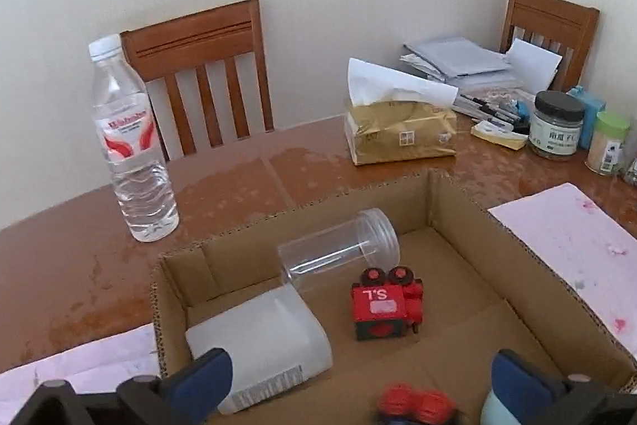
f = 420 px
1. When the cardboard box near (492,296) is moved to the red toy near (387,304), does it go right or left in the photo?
left
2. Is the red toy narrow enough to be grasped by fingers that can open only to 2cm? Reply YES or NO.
NO
